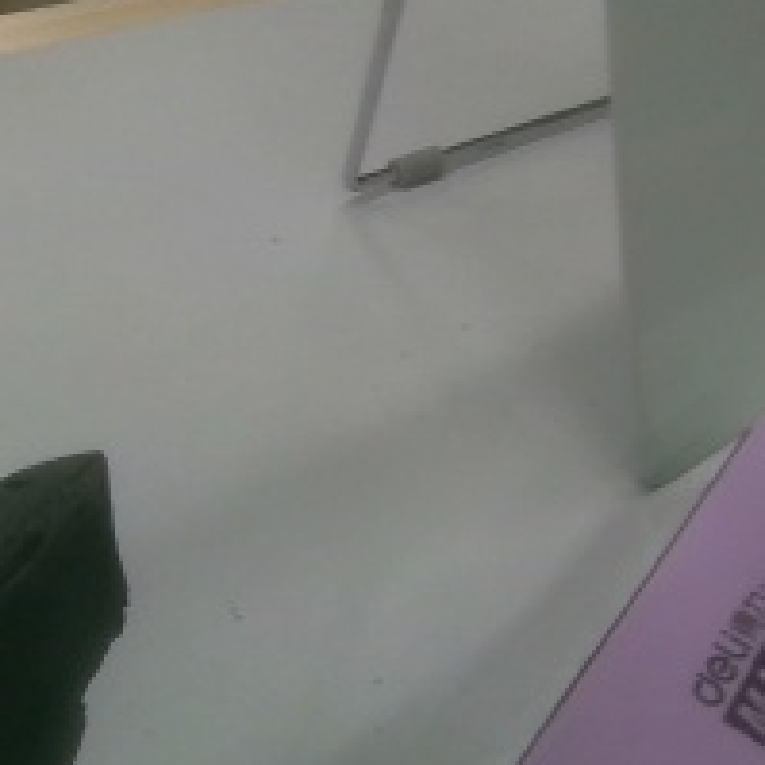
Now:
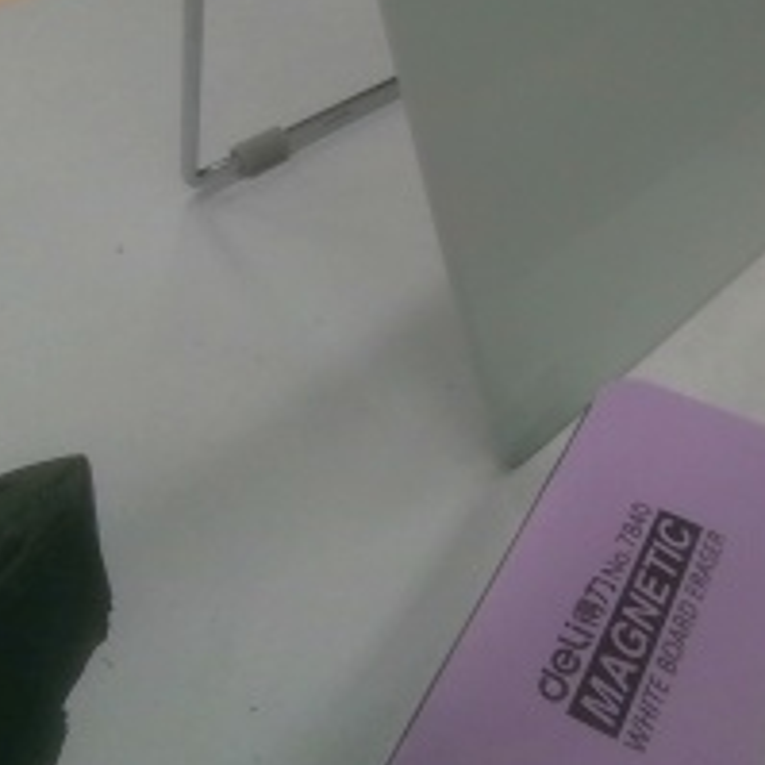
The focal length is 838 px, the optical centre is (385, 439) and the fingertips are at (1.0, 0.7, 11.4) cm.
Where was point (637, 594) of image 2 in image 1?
out of view
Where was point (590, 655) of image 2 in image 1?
[747, 666]
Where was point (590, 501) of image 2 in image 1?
[747, 521]
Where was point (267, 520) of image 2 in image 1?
[397, 511]
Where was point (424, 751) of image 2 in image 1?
[572, 736]
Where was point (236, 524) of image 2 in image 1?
[365, 513]
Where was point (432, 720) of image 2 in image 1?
[581, 707]
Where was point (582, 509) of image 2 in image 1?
[738, 527]
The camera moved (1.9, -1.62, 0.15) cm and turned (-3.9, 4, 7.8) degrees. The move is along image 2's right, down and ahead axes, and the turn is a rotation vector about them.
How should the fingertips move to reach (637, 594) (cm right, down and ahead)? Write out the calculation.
Match in image 1: out of view, so can't triangulate
Depth by eye ≈ 14.9 cm
Right of the camera = (x - centre x) × depth / focal length = (637 - 385) × 14.9 / 838 = 4.5 cm
Down from the camera = (y - centre y) × depth / focal length = (594 - 439) × 14.9 / 838 = 2.8 cm
Offset = (right, down, depth) - fingertips = (4.5, 2.8, 14.9) - (1.0, 0.7, 11.4) = (3.5, 2.1, 3.5) cm
Between the fingers? no
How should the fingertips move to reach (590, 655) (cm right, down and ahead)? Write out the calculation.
Match in image 1: (747, 666)
Lens distortion: small
Corrected for the turn = (747, 666) rotated by (3.9, -4, -7.8) degrees = (697, 556)
Shift in x = 697 - 590 = 107 px
Pixels from centre = 697 - 385 = 312 px
Depth = (focal length × move right - pixels from centre × move ahead) / shift = (838 × 1.9 - 312 × 0.15) / 107 = (1592.2 - 46.8) / 107 = 1545.4 / 107 = 14.4 cm
Right of the camera = (x - centre x) × depth / focal length = (590 - 385) × 14.4 / 838 = 3.5 cm
Down from the camera = (y - centre y) × depth / focal length = (655 - 439) × 14.4 / 838 = 3.7 cm
Offset = (right, down, depth) - fingertips = (3.5, 3.7, 14.4) - (1.0, 0.7, 11.4) = (2.5, 3.0, 3.0) cm
Between the fingers? no
